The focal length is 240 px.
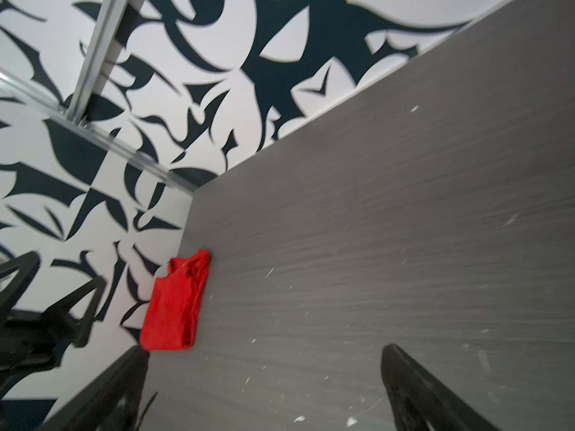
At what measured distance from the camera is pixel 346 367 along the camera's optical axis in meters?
0.313

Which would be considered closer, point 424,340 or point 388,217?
point 424,340

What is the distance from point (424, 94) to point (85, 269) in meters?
0.862

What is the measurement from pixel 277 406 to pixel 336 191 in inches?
12.96

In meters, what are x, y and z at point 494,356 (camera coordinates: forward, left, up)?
(0.242, -0.190, -0.122)

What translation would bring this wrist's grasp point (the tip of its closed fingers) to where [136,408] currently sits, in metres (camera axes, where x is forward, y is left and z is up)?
(-0.014, 0.043, -0.012)

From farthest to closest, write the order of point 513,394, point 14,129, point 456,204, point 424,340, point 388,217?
point 14,129
point 388,217
point 456,204
point 424,340
point 513,394

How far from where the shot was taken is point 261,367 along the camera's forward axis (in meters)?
0.392

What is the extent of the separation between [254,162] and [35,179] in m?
0.574

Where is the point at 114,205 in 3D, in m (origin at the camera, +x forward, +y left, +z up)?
(0.703, 0.541, 0.030)

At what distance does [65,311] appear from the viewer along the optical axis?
0.921ft

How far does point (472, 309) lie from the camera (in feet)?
0.868

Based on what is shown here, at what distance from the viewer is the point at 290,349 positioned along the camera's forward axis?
0.372 meters

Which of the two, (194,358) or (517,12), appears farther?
(194,358)

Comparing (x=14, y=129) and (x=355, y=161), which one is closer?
(x=355, y=161)

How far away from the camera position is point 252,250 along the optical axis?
1.721 feet

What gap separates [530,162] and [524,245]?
3.53 inches

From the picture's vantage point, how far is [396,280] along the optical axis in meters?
0.319

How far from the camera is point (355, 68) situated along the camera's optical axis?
0.508 metres

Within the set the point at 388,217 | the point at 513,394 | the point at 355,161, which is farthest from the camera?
the point at 355,161

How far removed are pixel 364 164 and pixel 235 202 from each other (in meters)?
0.362

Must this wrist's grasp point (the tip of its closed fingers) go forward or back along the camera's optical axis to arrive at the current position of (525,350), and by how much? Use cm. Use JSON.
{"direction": "forward", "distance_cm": 13.9}

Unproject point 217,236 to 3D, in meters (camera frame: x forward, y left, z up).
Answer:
(0.644, 0.196, -0.053)

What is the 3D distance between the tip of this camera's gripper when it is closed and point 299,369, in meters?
0.303

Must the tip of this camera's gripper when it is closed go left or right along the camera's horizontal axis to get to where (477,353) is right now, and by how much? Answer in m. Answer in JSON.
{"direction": "right", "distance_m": 0.190}

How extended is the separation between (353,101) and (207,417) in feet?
2.062

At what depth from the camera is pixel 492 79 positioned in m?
0.349
